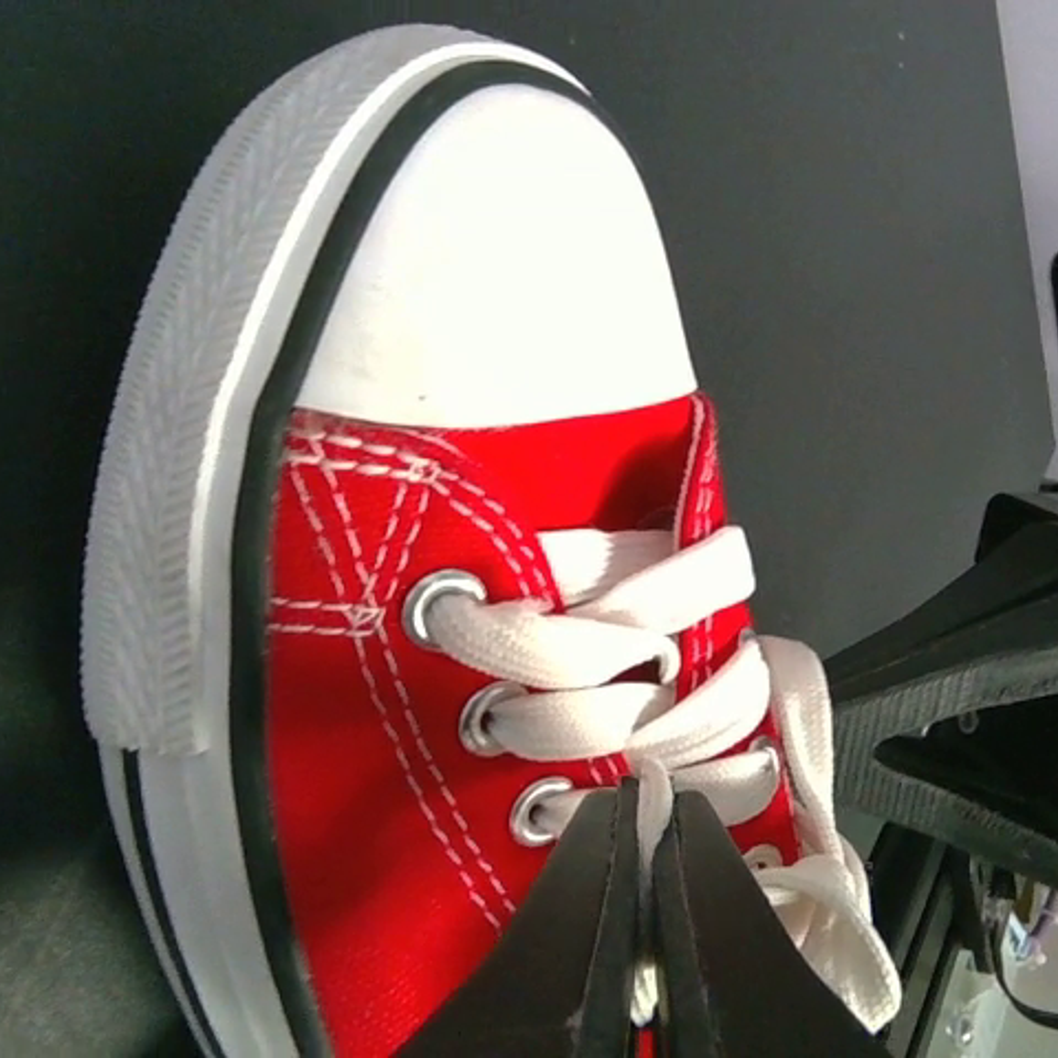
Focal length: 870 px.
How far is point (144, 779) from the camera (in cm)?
9.1
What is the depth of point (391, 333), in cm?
9.2
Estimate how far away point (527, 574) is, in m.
0.103
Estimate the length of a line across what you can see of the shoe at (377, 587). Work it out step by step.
Real span ≈ 8.1 cm
Opposite edges: (85, 658), (724, 505)
Span in the image = √((724 − 85)² + (658 − 505)²) = 657 px
